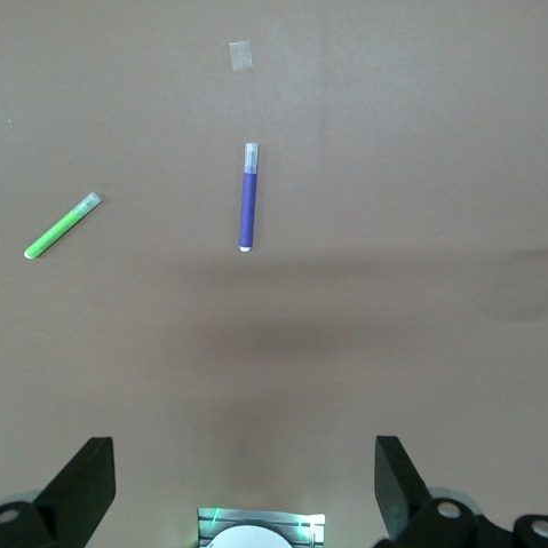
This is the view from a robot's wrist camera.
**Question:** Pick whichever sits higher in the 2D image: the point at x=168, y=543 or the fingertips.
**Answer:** the fingertips

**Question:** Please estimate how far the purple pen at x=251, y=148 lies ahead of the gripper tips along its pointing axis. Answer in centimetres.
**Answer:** roughly 38.5 centimetres

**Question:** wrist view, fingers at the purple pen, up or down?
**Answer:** up

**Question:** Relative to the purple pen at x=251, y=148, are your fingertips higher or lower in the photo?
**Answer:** lower

